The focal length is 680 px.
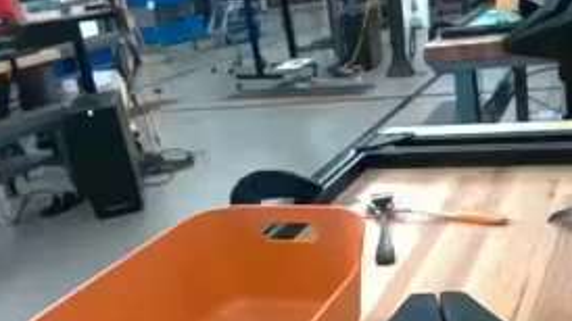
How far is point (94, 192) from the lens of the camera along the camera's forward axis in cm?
371.4

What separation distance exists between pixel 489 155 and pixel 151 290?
442 millimetres

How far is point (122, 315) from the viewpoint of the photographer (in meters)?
0.44

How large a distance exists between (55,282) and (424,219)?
2.58 metres

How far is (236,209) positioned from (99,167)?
3.30 meters

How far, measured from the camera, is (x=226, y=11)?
5.71 meters

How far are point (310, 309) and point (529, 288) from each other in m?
0.16

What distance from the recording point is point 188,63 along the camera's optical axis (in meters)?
5.77

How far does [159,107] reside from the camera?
545.6 centimetres

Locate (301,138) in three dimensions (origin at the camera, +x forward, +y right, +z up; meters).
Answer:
(4.091, 0.107, 0.127)

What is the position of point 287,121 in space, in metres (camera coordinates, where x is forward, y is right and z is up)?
(4.579, 0.023, 0.252)

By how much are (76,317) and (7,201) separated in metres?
4.04

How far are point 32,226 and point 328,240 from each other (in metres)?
3.49

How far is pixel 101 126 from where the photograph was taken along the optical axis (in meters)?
3.66

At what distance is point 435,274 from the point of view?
0.52 meters

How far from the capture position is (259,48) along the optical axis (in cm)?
576.9

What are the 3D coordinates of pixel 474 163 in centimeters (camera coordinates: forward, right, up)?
(76.5, 22.0, -0.3)

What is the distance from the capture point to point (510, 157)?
29.29 inches
